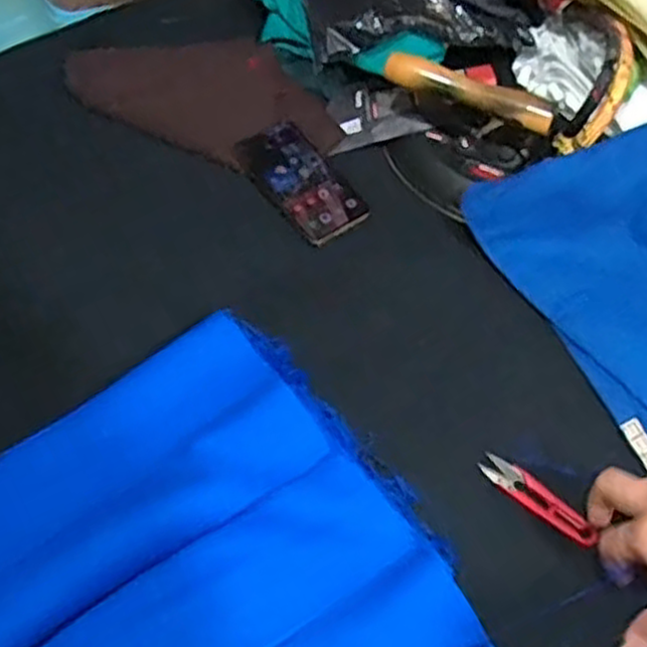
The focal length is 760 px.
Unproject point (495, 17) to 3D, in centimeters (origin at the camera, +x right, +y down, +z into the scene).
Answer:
(18.4, -32.7, 81.5)

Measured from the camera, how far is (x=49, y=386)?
0.89 m

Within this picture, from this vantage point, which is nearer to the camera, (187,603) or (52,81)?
(187,603)

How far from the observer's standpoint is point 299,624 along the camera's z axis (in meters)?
0.59

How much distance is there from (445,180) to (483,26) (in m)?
0.18

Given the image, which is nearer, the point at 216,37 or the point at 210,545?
the point at 210,545

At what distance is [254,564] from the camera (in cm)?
60.2

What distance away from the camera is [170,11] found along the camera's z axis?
1014 millimetres

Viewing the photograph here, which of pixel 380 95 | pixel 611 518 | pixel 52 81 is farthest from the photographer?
pixel 52 81

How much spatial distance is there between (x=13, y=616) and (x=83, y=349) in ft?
1.17

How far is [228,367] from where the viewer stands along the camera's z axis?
646 mm

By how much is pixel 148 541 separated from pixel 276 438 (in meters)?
0.13

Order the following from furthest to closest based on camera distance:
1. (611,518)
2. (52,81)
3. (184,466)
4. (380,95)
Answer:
(52,81) → (380,95) → (184,466) → (611,518)

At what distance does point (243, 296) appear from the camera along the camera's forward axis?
32.85 inches

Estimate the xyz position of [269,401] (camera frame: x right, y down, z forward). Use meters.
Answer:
(-0.044, 0.064, 0.622)

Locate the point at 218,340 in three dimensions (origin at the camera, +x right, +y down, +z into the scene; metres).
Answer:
(-0.090, 0.015, 0.656)

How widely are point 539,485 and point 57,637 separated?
1.279ft

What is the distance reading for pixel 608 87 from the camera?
69.7 cm

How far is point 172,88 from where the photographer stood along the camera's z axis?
898 millimetres

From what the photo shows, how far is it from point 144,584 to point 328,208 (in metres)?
0.40

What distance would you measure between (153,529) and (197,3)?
0.71m

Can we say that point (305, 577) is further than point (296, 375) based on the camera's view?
No

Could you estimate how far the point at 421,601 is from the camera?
0.57 m
